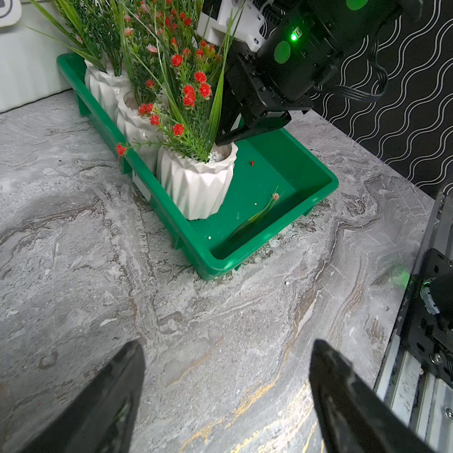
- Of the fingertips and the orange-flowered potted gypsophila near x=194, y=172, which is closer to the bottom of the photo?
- the fingertips
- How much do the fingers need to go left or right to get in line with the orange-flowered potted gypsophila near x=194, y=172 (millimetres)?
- 36 mm left
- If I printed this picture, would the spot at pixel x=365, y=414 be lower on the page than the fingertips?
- yes
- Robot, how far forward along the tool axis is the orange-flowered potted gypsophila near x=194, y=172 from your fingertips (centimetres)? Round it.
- 19 cm
